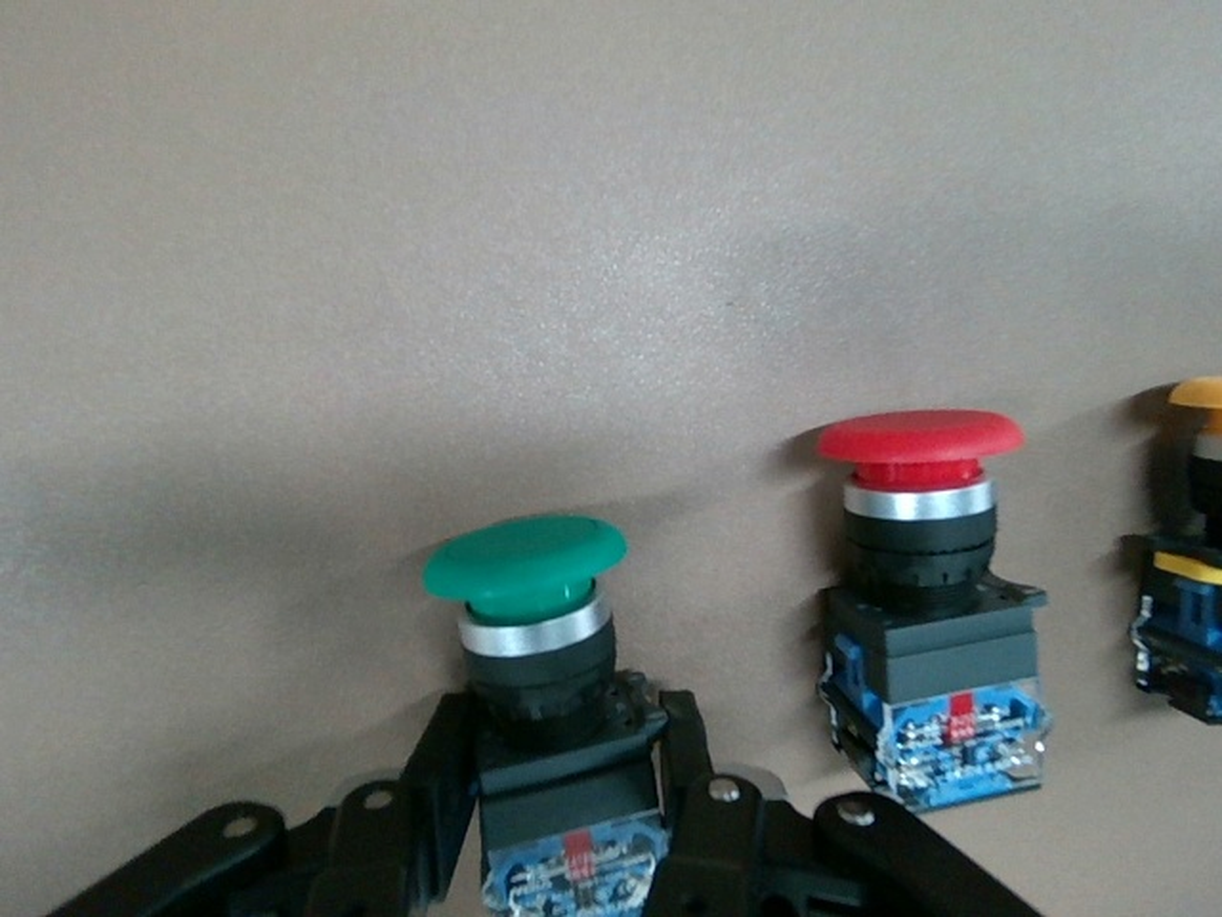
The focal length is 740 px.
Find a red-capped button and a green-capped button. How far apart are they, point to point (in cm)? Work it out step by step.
Red-capped button: at (921, 442), depth ~ 13.6 cm
Green-capped button: at (524, 564), depth ~ 12.8 cm
Offset across the image ~ 7.6 cm
Depth offset = 13.6 - 12.8 = 0.8 cm
Total distance = sqrt(offset across the image**2 + depth offset**2) = sqrt(7.6**2 + 0.8**2) = 7.6 cm
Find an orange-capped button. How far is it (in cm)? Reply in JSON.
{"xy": [1196, 400], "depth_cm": 16.0}
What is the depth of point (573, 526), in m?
0.144
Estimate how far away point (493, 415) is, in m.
0.152
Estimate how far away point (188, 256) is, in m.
0.142
